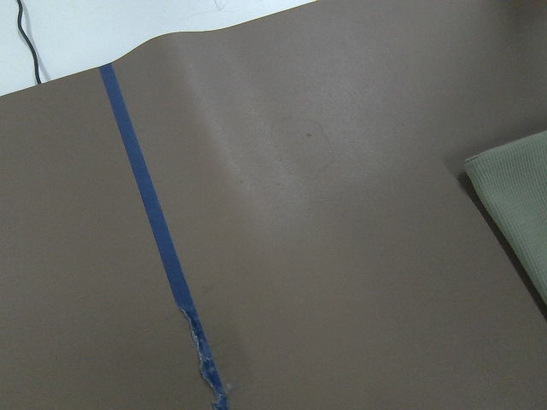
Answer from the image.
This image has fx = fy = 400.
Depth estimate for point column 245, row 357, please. 236 mm
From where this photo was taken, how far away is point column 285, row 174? 280 mm
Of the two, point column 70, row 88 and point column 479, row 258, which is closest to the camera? point column 479, row 258
